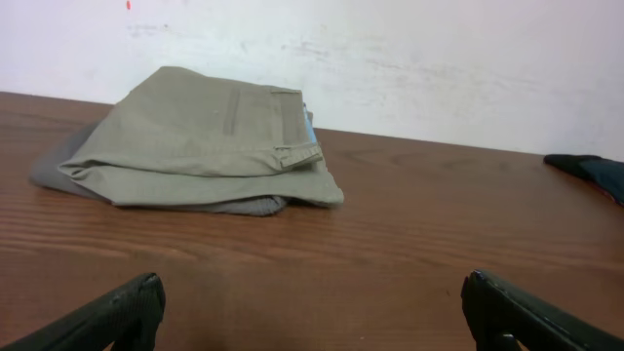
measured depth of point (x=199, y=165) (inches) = 14
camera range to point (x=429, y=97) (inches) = 24
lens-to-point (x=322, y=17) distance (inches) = 20
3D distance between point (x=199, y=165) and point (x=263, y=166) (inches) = 3
